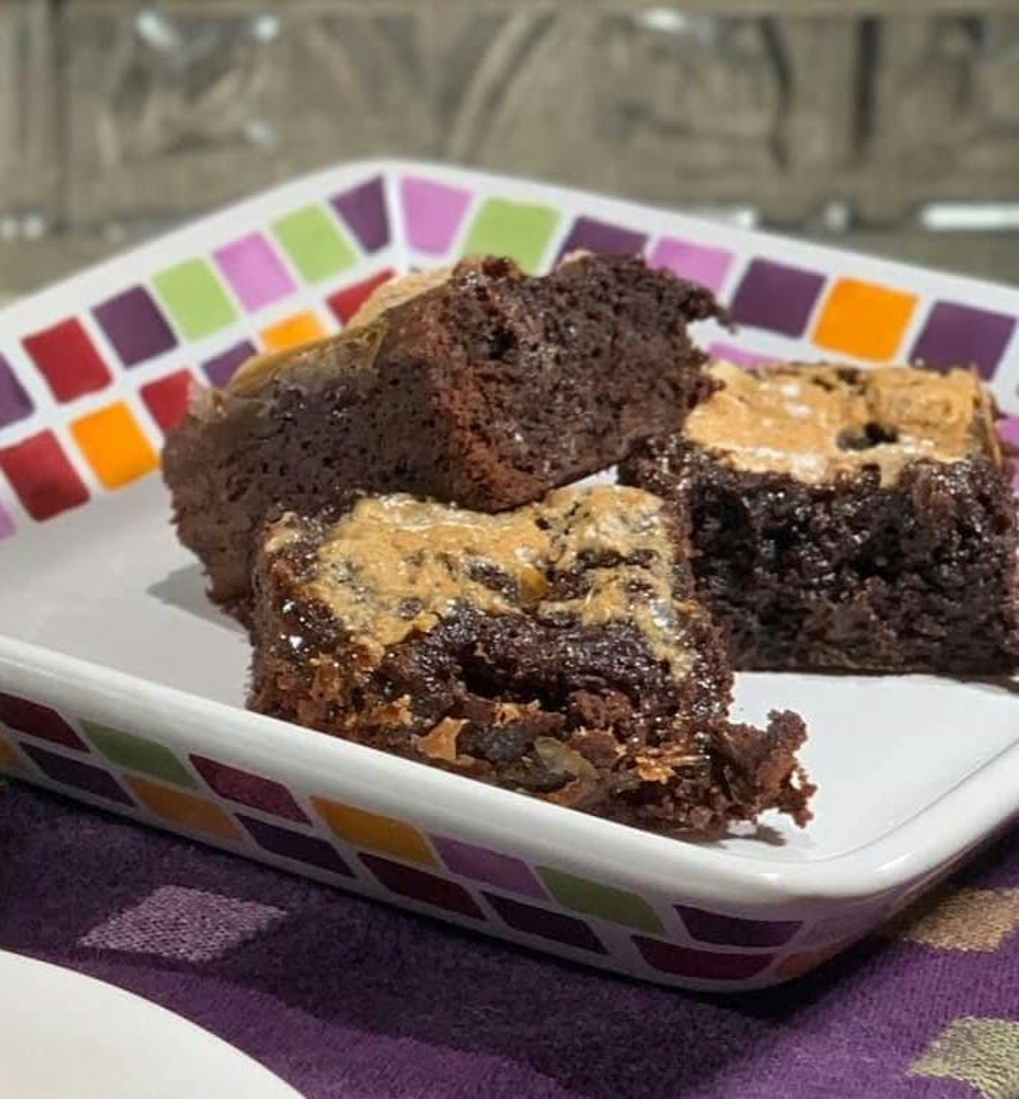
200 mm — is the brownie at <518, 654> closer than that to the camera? no
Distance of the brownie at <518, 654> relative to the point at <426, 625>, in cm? 1.1 cm
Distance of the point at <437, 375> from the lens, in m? 0.410 m
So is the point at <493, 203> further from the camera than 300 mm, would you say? yes
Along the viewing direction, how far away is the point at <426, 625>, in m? 0.378 m
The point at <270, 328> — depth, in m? 0.507 m
